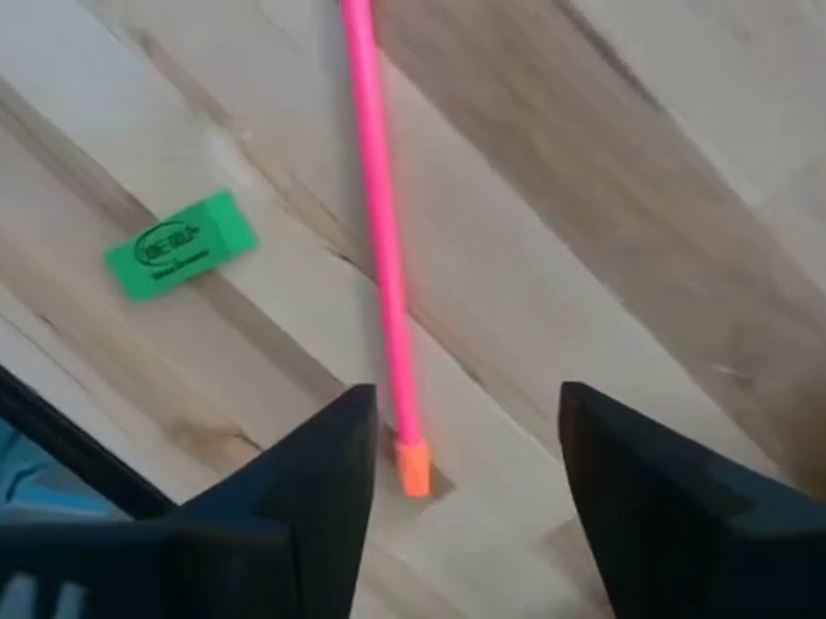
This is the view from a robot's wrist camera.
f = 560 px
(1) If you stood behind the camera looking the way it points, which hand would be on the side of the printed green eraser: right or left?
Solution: left
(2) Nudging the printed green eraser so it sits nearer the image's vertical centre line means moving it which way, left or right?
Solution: right
